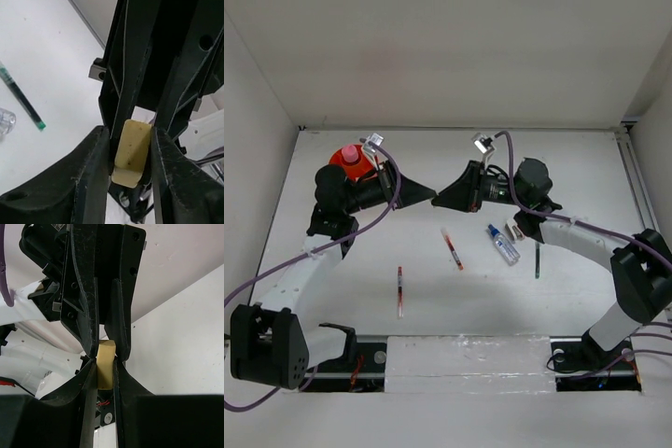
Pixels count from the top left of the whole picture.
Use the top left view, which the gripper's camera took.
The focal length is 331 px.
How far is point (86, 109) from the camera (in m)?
0.649
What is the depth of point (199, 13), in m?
0.176
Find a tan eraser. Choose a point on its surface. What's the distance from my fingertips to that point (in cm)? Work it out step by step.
Where the fingertips would meet: at (131, 132), depth ≈ 14.9 cm
Tan eraser: at (130, 153), depth ≈ 15.0 cm
Forward = object depth - fingertip depth = 15.0 - 14.9 = 0.1 cm
Right of the fingertips ≈ 0.0 cm
Down from the fingertips ≈ 1.0 cm
Distance = √(forward² + right² + down²) = √(0.1² + 0.0² + 1.0²) = 1.0 cm
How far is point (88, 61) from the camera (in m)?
0.726
